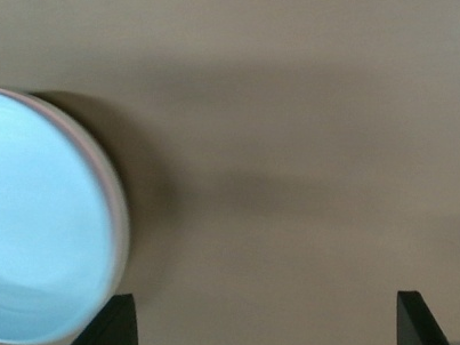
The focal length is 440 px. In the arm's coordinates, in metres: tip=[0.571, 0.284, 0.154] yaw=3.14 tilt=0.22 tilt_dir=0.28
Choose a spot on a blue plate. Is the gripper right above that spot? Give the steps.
Blue plate: pixel (14, 213)
Going straight down, the gripper lands at: (325, 184)
Gap right in the image ≈ -0.243 m
Gap up in the image ≈ -0.026 m
Image right, in the arm's axes = (cos(yaw), sin(yaw)) = (cos(3.14), sin(3.14)) = (-1.000, 0.002)
Image up, in the arm's axes = (-sin(yaw), cos(yaw)) = (-0.002, -1.000)
Move = gap right × image right + gap up × image up = -0.243 × (-1.000, 0.002) + (-0.026) × (-0.002, -1.000) = (0.243, 0.026) m
Goal = tip + move = (0.571, 0.284) + (0.243, 0.026) = (0.814, 0.310) m
Length of the move = √(0.243² + 0.026²) = 0.244 m
Lined up (within 0.02 m)? 0.244 ≥ 0.02, so no
